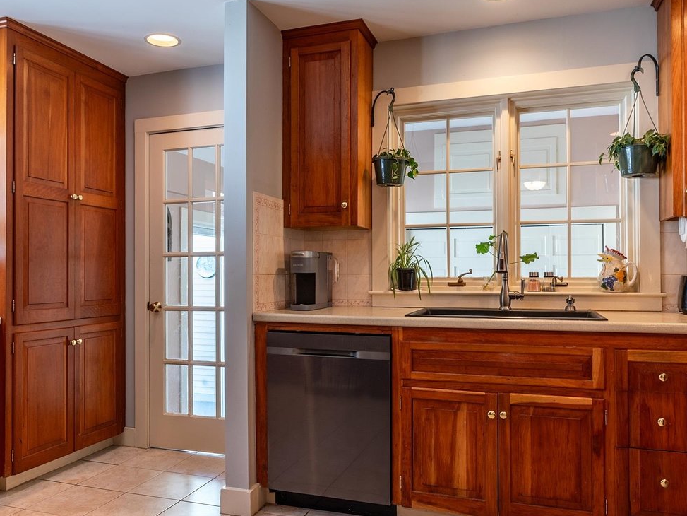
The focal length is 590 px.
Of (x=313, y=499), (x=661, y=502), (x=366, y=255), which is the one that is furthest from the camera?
(x=366, y=255)

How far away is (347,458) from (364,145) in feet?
5.32

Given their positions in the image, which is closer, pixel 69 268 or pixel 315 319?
pixel 315 319

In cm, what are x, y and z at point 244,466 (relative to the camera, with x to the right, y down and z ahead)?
(-47, 99, 276)

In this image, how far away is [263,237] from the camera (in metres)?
2.93

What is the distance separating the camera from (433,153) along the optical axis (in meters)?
3.44

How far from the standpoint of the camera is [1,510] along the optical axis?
8.86 ft

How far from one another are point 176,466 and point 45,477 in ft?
2.33

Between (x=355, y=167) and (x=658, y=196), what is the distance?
1.48m

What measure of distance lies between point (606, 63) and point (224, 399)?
2.57 meters

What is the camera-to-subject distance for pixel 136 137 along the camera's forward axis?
392 centimetres

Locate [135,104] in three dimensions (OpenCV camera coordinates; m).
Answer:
(-1.40, -1.02, 3.95)

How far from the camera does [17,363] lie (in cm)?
301

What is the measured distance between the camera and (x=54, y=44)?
10.9 feet

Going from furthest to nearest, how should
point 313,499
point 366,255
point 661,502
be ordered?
point 366,255 → point 313,499 → point 661,502

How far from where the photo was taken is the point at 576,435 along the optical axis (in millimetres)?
2419

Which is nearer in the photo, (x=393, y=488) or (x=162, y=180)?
(x=393, y=488)

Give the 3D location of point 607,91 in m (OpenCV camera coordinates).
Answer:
(1.34, -0.84, 3.14)

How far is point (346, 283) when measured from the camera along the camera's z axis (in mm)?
3416

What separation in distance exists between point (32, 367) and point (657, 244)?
3284mm

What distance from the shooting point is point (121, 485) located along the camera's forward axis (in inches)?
120

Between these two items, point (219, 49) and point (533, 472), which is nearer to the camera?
point (533, 472)

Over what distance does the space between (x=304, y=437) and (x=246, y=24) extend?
197 centimetres
